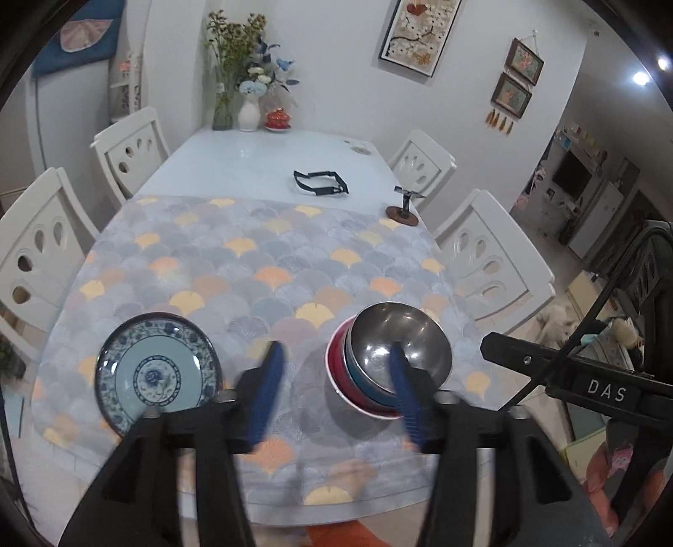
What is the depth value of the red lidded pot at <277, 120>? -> 88.3 cm
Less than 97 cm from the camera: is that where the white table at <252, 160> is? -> yes
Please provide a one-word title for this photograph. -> Tableware
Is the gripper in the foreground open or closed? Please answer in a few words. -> The gripper is open.
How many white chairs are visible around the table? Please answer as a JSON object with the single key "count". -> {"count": 4}
